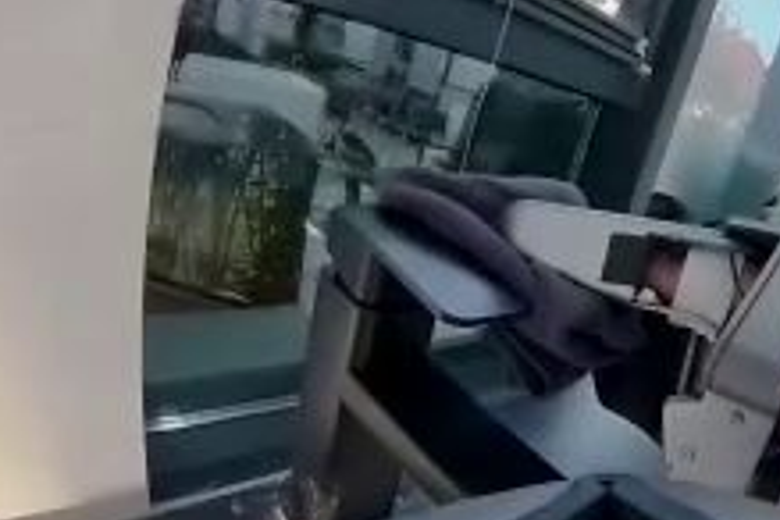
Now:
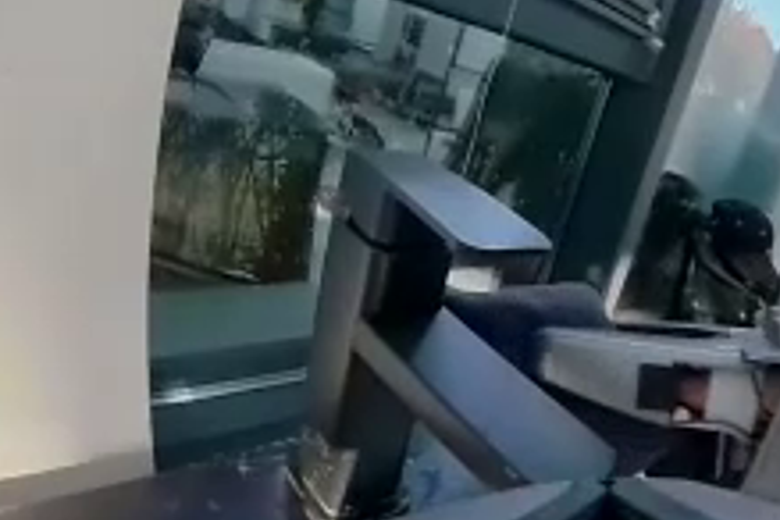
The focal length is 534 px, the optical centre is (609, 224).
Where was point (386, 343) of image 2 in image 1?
[373, 397]
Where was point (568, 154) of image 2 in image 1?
[558, 176]
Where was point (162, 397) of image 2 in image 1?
[156, 424]
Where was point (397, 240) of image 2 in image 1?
[382, 299]
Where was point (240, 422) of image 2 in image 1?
[233, 449]
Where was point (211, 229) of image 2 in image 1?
[203, 250]
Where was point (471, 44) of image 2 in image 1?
[462, 67]
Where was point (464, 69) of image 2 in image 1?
[456, 87]
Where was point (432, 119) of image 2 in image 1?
[424, 135]
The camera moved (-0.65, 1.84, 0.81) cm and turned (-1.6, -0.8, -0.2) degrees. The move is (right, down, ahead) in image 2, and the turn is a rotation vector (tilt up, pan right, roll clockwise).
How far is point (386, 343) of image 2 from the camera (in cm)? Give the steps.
In image 1: (373, 397)
Lens distortion: too large to triangulate
Estimated depth ≈ 20.1 cm
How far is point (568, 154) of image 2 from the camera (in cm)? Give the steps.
In image 1: (558, 176)
Lens distortion: small
With the camera's turn undone = (558, 176) rotated by (1.6, 0.8, 0.2) degrees = (566, 161)
Parallax in y = 161 - 154 = 7 px, too small to triangulate
Estimated depth ≈ 103.9 cm
